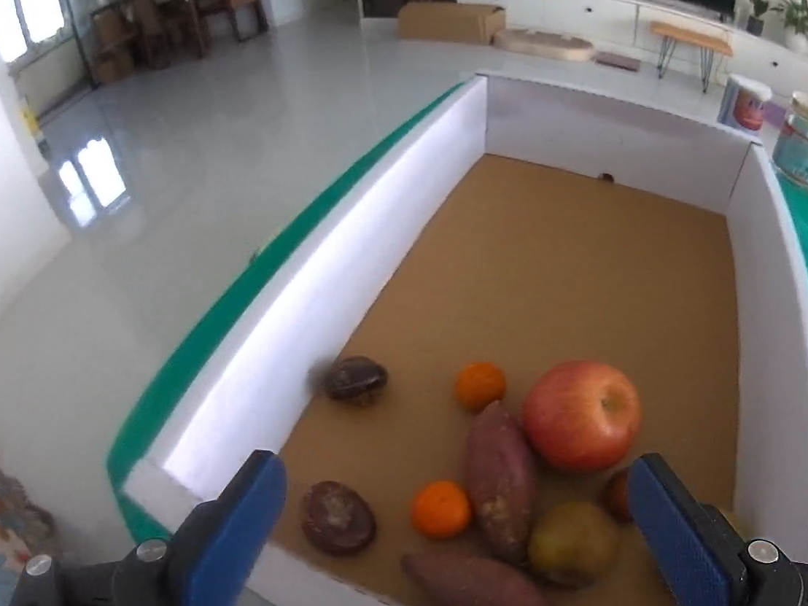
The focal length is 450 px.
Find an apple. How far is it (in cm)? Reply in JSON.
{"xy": [583, 409], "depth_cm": 22.1}
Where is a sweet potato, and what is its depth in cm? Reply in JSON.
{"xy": [481, 593], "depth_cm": 18.6}
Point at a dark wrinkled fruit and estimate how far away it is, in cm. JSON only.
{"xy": [340, 524], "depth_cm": 21.8}
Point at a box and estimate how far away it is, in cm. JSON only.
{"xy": [473, 24], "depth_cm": 226.7}
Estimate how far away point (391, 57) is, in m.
2.313
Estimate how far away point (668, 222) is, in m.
0.406
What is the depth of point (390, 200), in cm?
31.3
